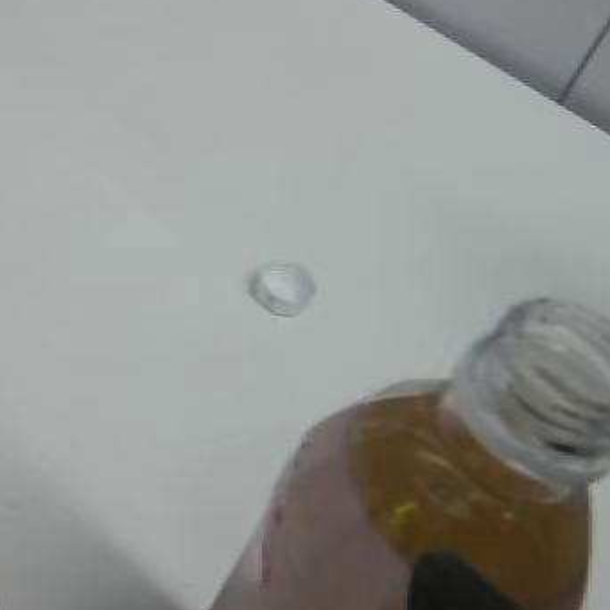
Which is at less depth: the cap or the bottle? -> The bottle
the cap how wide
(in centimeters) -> ~3.6 centimetres
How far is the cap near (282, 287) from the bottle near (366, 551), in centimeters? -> ~30.1 centimetres
